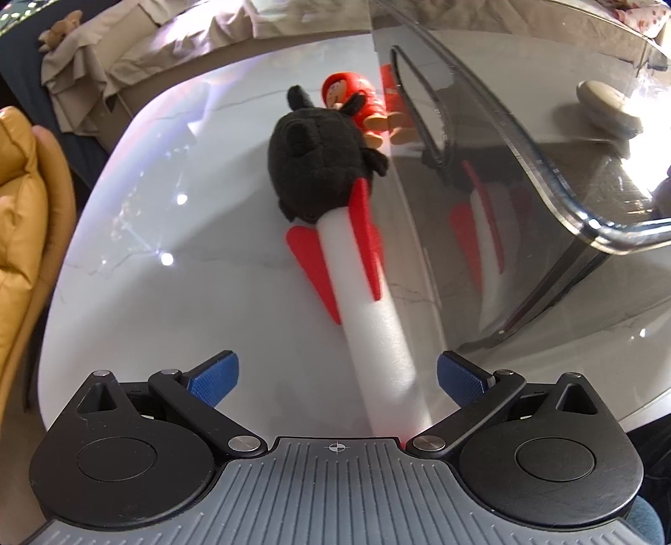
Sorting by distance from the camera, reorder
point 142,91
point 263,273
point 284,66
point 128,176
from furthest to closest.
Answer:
point 142,91, point 284,66, point 128,176, point 263,273

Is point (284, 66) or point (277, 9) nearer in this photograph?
point (284, 66)

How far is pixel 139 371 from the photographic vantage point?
0.203 meters

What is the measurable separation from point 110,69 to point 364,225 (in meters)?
1.142

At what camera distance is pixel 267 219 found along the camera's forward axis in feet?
0.816

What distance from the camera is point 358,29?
695mm

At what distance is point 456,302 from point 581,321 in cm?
9.6

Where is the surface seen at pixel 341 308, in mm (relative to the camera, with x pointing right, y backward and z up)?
(2, -166, -17)

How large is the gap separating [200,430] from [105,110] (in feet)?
4.058

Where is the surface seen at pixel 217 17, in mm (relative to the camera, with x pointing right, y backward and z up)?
(-350, -635, 751)

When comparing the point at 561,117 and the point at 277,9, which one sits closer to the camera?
the point at 561,117

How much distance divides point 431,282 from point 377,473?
15.7cm

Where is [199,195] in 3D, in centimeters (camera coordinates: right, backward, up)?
(-13.4, -28.1, 7.8)

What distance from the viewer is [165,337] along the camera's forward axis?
0.701ft

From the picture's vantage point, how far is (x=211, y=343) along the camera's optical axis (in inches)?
8.10

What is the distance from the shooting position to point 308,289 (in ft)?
0.701

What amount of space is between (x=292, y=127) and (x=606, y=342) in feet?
0.827

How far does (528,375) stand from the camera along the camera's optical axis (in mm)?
162

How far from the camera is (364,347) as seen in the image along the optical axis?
0.154 m

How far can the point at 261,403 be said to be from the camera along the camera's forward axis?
18.2cm

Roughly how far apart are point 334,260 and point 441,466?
12.9 centimetres

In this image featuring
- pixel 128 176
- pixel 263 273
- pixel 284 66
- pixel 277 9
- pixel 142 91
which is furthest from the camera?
pixel 142 91

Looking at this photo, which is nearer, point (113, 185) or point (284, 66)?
point (113, 185)
